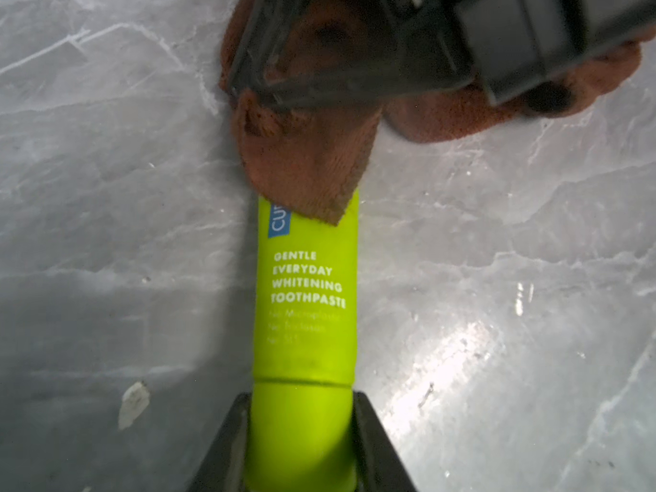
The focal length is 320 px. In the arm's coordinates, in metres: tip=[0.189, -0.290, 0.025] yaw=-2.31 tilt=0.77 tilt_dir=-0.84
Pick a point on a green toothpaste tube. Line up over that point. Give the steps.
Green toothpaste tube: pixel (308, 296)
Going straight down, the gripper lands at: (308, 407)
Gap right in the picture ≈ -0.002 m
Gap up in the picture ≈ 0.029 m
Picture right, in the arm's axes = (cos(yaw), sin(yaw)) = (cos(-2.31), sin(-2.31)) = (-0.674, -0.739)
Picture up, in the arm's axes = (-sin(yaw), cos(yaw)) = (0.739, -0.674)
Move = gap right × picture right + gap up × picture up = -0.002 × (-0.674, -0.739) + 0.029 × (0.739, -0.674) = (0.023, -0.018) m
Target = tip + move = (0.189, -0.290) + (0.023, -0.018) = (0.212, -0.308) m
Length of the move = √(0.023² + (-0.018)²) = 0.029 m
Already lined up (within 0.02 m)? 0.029 ≥ 0.02, so no
